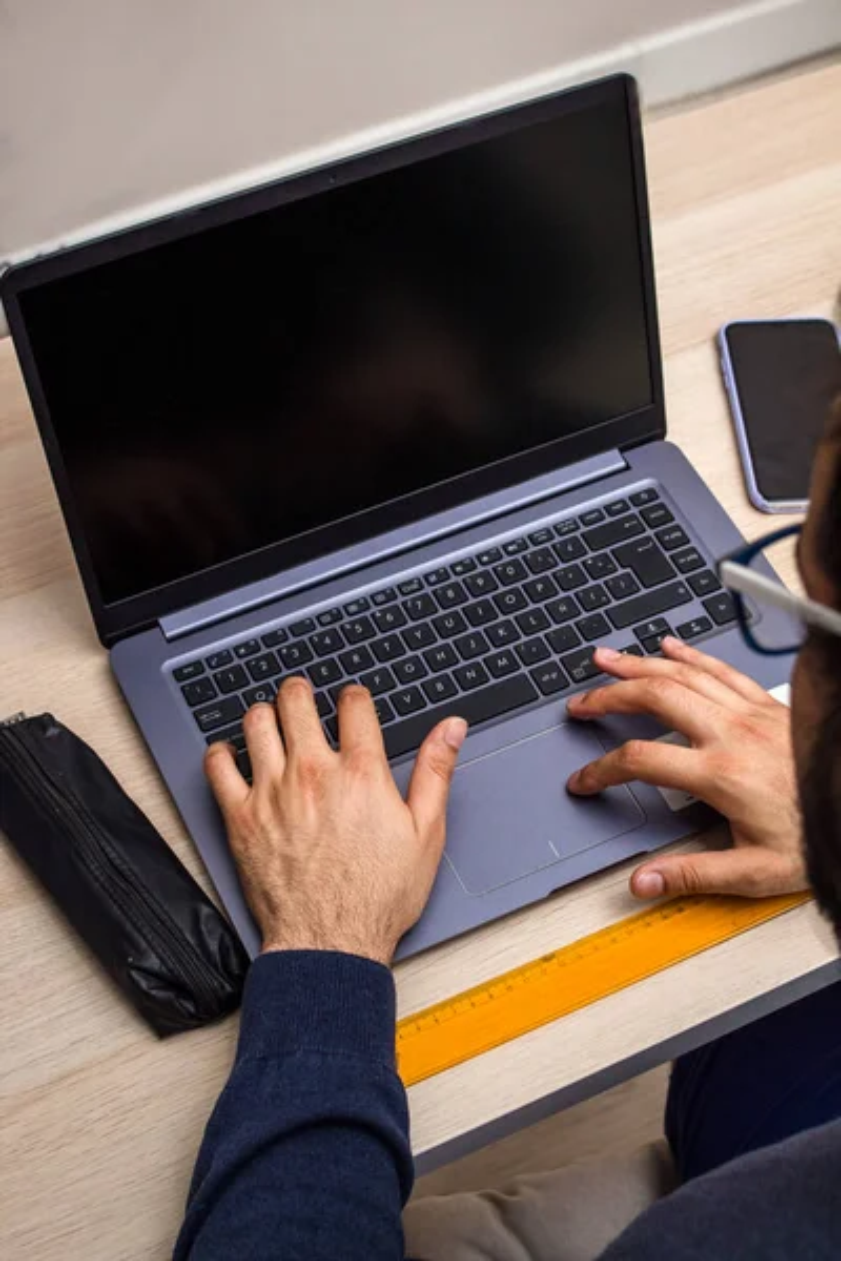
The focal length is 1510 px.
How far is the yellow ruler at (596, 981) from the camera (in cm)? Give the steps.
Opposite edges: (402, 1074), (798, 895)
Real span ≈ 28.0 cm
Apparent span = √((798 - 402)² + (1074 - 895)²) = 435 px
Depth = focal length · real span / apparent span = 1510 · 28.0 / 435 = 97.2 cm
